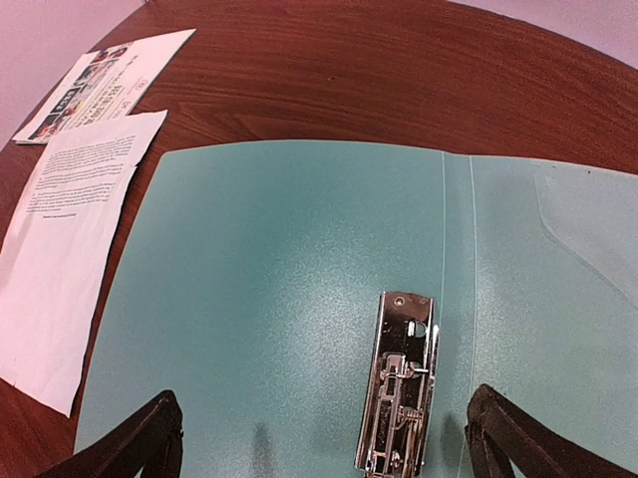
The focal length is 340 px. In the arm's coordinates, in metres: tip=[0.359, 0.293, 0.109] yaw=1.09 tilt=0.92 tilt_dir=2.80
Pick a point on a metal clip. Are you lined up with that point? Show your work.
Metal clip: at (391, 447)
Where the gripper would land if it went straight down: (352, 406)
Offset right in the picture ≈ 0.021 m
Offset up in the picture ≈ -0.022 m
Picture right, in the arm's axes = (cos(yaw), sin(yaw)) = (cos(1.09), sin(1.09)) = (0.462, 0.887)
Picture up, in the arm's axes = (-sin(yaw), cos(yaw)) = (-0.887, 0.462)
Move = offset right × picture right + offset up × picture up = 0.021 × (0.462, 0.887) + (-0.022) × (-0.887, 0.462) = (0.029, 0.008) m
New position = tip + move = (0.359, 0.293) + (0.029, 0.008) = (0.388, 0.301) m
Distance to move = √(0.029² + 0.008²) = 0.030 m
Lined up (within 0.02 m)? 0.030 ≥ 0.02, so no
